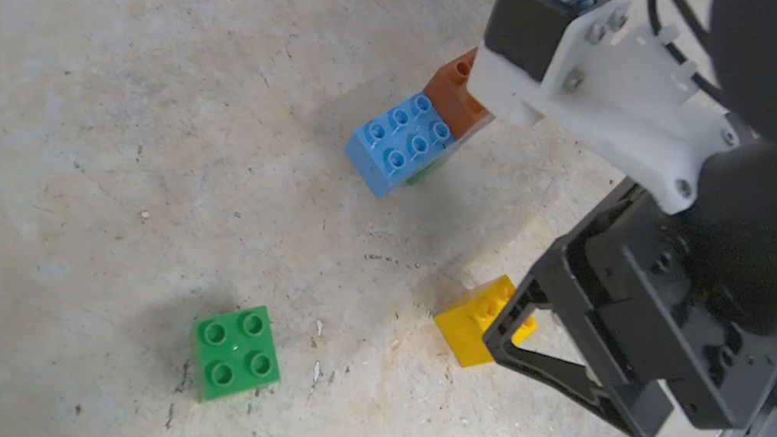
Prompt: Which way, left or right in the image, would the yellow brick at x=463, y=324 be shoved if the green brick at x=232, y=339 were pushed straight into it?
Response: right

Prompt: A tight bounding box around the yellow brick at x=463, y=324 must grow to also include the green brick at x=232, y=339. Which side edge has to be pushed outward, the right or left one?
Response: left

